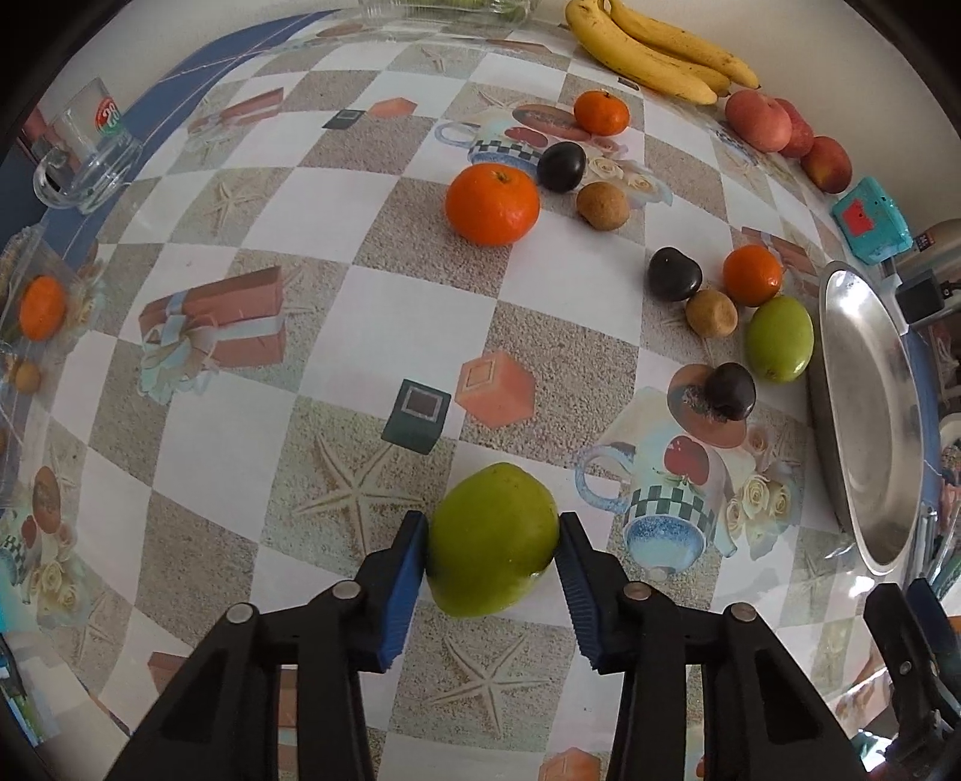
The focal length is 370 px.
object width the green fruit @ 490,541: 0.038 metres.
